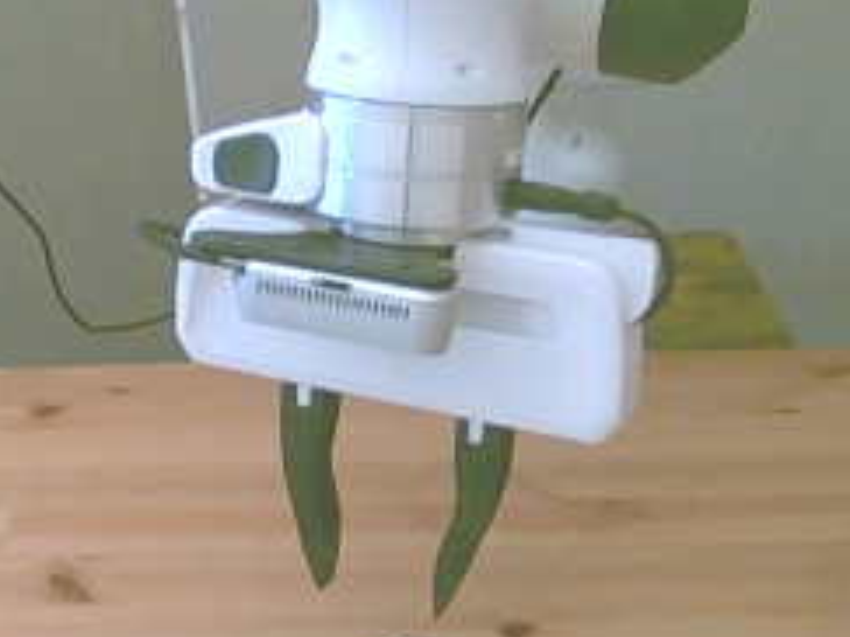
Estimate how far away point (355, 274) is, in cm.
56.0
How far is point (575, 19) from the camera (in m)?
0.56
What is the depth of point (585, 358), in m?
0.53
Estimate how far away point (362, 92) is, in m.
0.50
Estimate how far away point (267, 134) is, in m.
0.54
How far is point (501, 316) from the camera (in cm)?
53.9
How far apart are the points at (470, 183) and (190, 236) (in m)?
0.13
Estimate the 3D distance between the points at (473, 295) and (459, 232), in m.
0.03
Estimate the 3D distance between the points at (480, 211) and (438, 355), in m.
0.06
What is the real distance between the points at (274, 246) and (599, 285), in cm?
13.9
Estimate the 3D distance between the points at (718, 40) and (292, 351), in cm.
21.9
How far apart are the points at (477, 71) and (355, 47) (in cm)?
4.6
